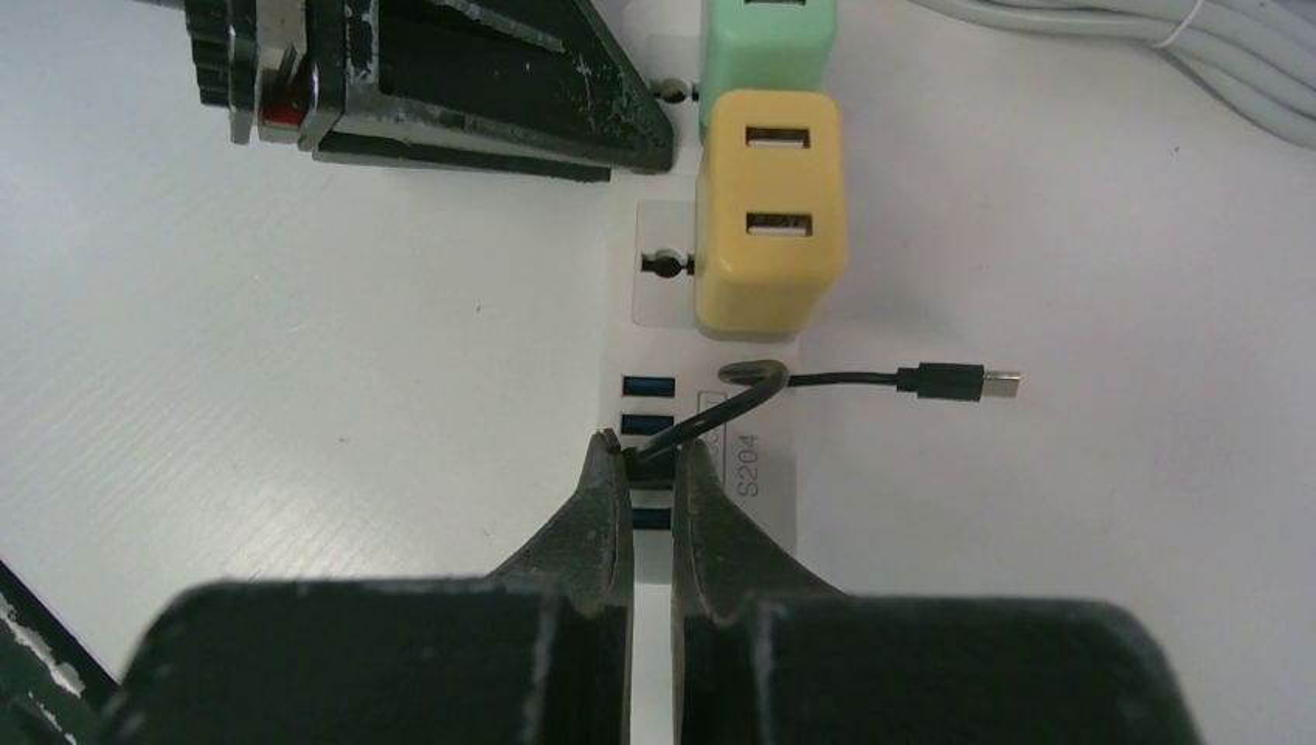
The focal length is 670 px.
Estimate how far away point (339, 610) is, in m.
0.033
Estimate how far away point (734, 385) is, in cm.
16.6
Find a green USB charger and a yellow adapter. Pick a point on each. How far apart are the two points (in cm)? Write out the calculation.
Green USB charger: pixel (770, 38), depth ≈ 13.2 cm
Yellow adapter: pixel (770, 197), depth ≈ 12.4 cm
Difference across the image ≈ 3.4 cm
Depth difference = 13.2 − 12.4 = 0.8 cm
Distance = √(difference across the image² + depth difference²) = √(3.4² + 0.8²) = 3.5 cm
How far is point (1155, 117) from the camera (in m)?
0.216
